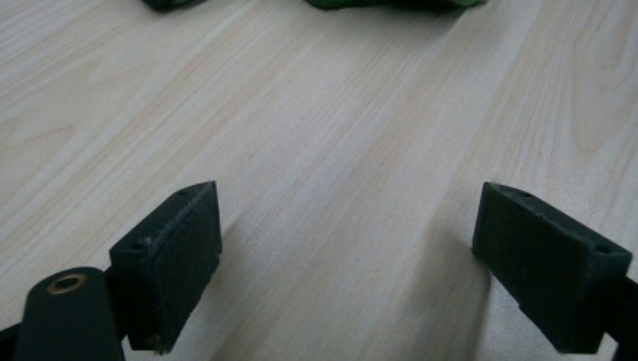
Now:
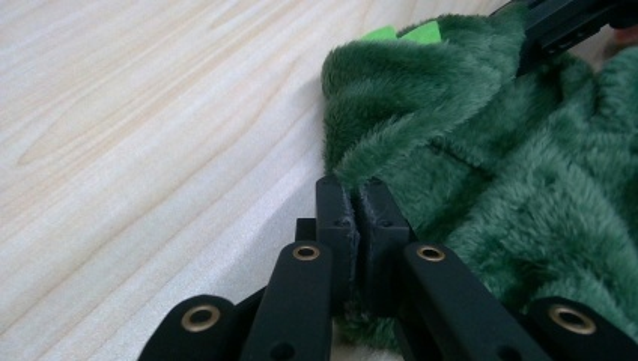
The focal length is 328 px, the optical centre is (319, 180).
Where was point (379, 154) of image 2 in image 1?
out of view
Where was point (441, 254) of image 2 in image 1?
on the gripper
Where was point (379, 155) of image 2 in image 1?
out of view
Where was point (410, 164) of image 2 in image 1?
out of view
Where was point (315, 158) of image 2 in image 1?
out of view
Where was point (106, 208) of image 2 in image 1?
out of view
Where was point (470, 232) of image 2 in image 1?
out of view
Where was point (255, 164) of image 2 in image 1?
out of view
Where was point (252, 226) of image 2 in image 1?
out of view
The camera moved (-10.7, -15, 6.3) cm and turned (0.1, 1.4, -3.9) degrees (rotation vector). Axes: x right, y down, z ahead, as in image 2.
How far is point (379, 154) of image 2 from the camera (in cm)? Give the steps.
In image 1: out of view, so can't triangulate
Depth ≈ 9.2 cm
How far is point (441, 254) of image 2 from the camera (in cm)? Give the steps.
In image 1: it moves with the camera, so can't triangulate
Depth ≈ 7.0 cm
